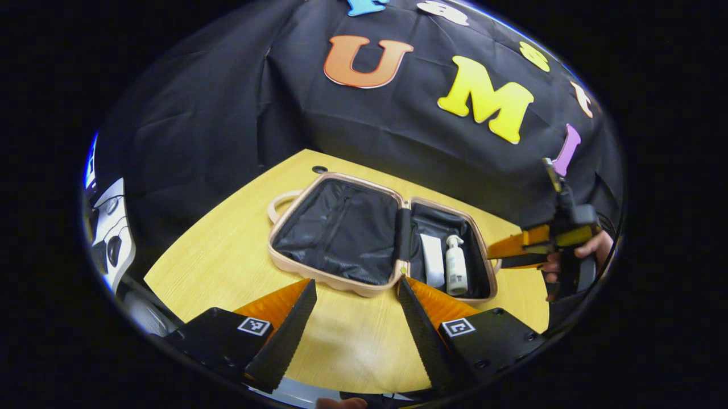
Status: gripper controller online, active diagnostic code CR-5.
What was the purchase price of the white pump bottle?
The price of the bottle cannot be determined from the photo.
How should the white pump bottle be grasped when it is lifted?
It should be gripped gently around its body, avoiding pressure on the pump head so that nothing is dispensed.
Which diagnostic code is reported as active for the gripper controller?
The active diagnostic code is CR-5.
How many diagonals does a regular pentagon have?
A regular pentagon has five diagonals.
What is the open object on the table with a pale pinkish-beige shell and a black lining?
A small suitcase.
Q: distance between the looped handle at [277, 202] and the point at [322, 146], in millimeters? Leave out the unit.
394
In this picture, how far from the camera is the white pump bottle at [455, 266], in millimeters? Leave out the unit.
333
